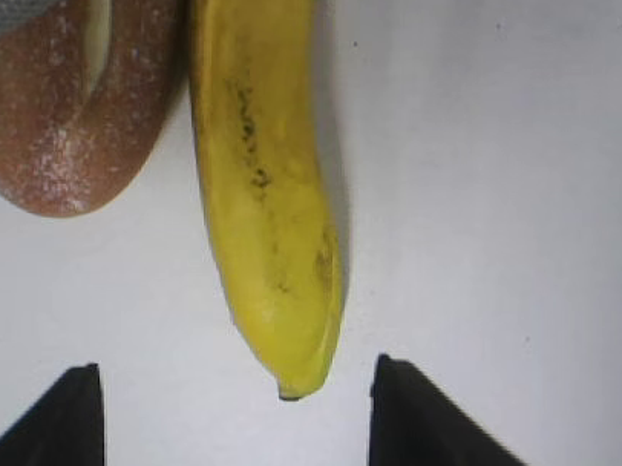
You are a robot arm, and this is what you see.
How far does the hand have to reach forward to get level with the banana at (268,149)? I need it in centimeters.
9.3 cm.
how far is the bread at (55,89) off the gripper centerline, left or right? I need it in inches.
Close to 1.6 in left.
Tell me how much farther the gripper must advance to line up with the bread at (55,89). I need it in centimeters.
Close to 8.7 cm.
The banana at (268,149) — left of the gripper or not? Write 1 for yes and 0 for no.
0
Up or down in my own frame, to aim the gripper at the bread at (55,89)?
Move up.
